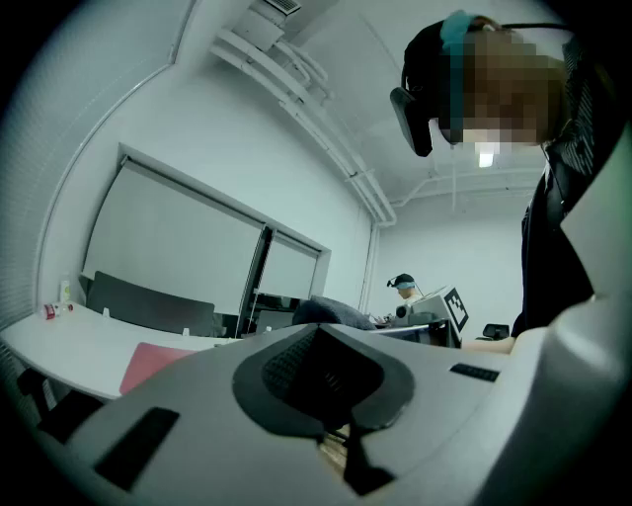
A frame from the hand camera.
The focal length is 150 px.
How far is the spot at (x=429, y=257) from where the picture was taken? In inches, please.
81.0 inches.
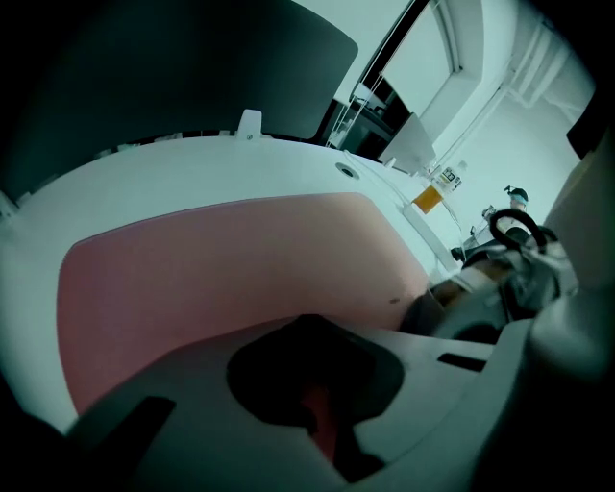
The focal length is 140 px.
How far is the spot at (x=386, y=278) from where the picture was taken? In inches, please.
6.5 inches.
